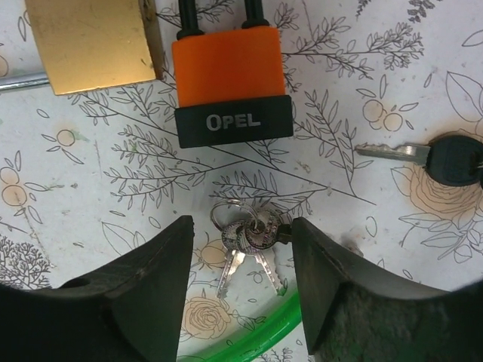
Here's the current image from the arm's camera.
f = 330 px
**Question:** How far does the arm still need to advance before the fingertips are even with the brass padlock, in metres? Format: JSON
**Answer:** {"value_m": 0.040}

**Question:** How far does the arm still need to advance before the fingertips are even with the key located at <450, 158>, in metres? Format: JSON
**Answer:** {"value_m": 0.017}

